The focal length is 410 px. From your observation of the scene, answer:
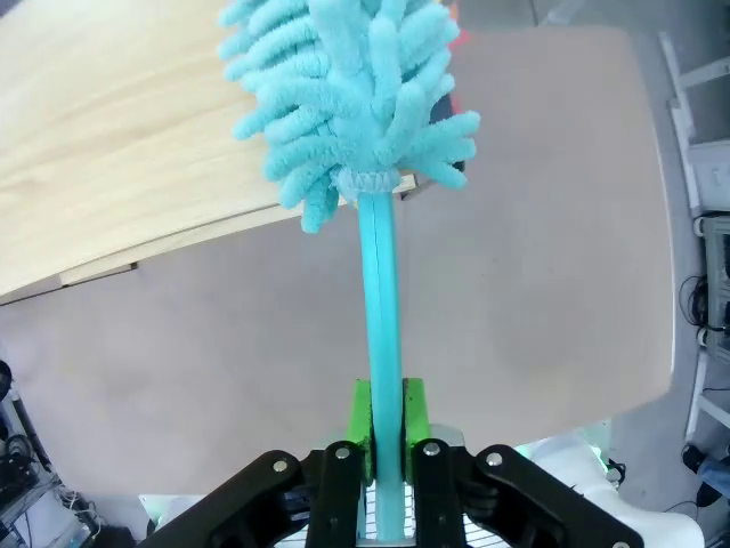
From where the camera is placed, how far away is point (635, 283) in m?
0.524

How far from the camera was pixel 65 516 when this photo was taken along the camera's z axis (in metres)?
1.582

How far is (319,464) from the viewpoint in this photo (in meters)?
0.103

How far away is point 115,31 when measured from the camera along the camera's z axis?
0.547ft

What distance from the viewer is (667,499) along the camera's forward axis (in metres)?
1.558

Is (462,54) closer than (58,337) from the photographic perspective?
Yes

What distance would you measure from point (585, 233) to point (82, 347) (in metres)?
0.796

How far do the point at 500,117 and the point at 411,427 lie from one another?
19.06 inches

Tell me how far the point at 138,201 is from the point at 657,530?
69.2 centimetres

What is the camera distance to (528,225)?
0.514 m

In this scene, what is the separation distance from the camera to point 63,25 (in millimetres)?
165

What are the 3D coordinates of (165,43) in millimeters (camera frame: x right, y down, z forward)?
(-102, -123, 169)

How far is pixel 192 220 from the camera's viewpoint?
0.604ft

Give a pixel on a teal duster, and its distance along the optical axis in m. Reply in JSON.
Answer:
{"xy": [353, 81], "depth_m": 0.108}

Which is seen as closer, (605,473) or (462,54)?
(462,54)

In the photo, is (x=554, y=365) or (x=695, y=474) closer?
(x=554, y=365)

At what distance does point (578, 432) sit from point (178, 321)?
74.7 cm

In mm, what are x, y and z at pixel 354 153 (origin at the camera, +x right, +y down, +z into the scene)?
(-3, -37, 114)
